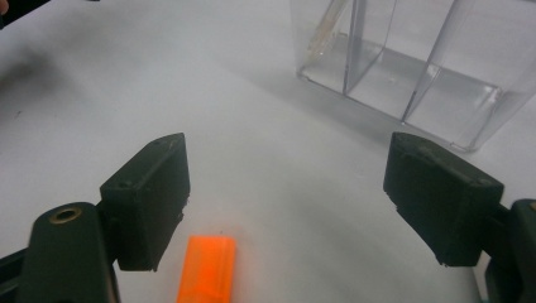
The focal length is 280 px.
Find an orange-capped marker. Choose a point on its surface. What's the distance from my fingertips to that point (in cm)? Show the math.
Where the fingertips would meet: pixel (289, 167), depth ≈ 11.2 cm
Orange-capped marker: pixel (209, 259), depth ≈ 13.3 cm
Forward = object depth - fingertip depth = 13.3 - 11.2 = 2.1 cm
Right of the fingertips ≈ -3.7 cm
Down from the fingertips ≈ 4.6 cm
Total distance = √(forward² + right² + down²) = √(2.1² + (-3.7)² + 4.6²) = 6.3 cm
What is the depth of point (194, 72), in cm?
22.5
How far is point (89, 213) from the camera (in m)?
0.064
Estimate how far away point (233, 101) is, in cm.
20.2
